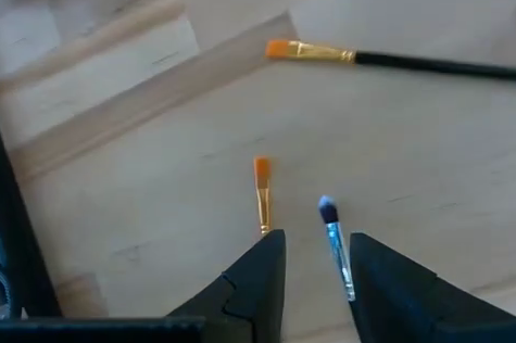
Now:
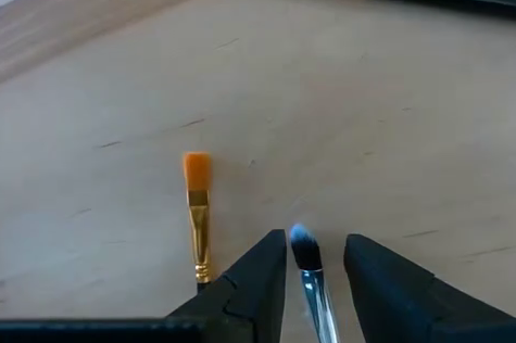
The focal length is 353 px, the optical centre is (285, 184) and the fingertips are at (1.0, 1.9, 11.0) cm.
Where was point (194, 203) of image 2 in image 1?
[260, 187]
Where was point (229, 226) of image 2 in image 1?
[283, 201]
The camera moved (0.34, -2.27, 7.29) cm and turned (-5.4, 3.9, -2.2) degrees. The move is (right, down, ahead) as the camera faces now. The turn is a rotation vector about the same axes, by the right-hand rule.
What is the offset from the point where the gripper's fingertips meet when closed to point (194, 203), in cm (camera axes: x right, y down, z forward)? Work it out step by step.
In image 1: (260, 187)
Lens distortion: small
Without the rotation = (260, 187) rotated by (5.4, -3.9, 2.2) degrees = (236, 152)
Shift in y = 152 - 203 = -51 px
Pixels from centre = 152 - 184 = -32 px
Depth = (focal length × move down - pixels from centre × move ahead) / shift = (353 × (-2.27) - (-32) × 7.29) / (-51) = (-801.31 - (-233.28)) / (-51) = -568.03 / (-51) = 11.1 cm
Right of the camera = (x - centre x) × depth / focal length = (194 - 285) × 11.1 / 353 = -2.9 cm
Down from the camera = (y - centre y) × depth / focal length = (203 - 184) × 11.1 / 353 = 0.6 cm
Offset = (right, down, depth) - fingertips = (-2.9, 0.6, 11.1) - (1.0, 1.9, 11.0) = (-3.9, -1.3, 0.1) cm
Between the fingers? maybe
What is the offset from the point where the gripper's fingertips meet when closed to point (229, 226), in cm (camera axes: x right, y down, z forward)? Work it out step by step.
In image 1: (283, 201)
Lens distortion: small
Without the rotation = (283, 201) rotated by (5.4, -3.9, 2.2) degrees = (259, 167)
Shift in y = 167 - 226 = -59 px
Pixels from centre = 167 - 184 = -17 px
Depth = (focal length × move down - pixels from centre × move ahead) / shift = (353 × (-2.27) - (-17) × 7.29) / (-59) = (-801.31 - (-123.93)) / (-59) = -677.38 / (-59) = 11.5 cm
Right of the camera = (x - centre x) × depth / focal length = (229 - 285) × 11.5 / 353 = -1.8 cm
Down from the camera = (y - centre y) × depth / focal length = (226 - 184) × 11.5 / 353 = 1.4 cm
Offset = (right, down, depth) - fingertips = (-1.8, 1.4, 11.5) - (1.0, 1.9, 11.0) = (-2.8, -0.5, 0.5) cm
Between the fingers? maybe
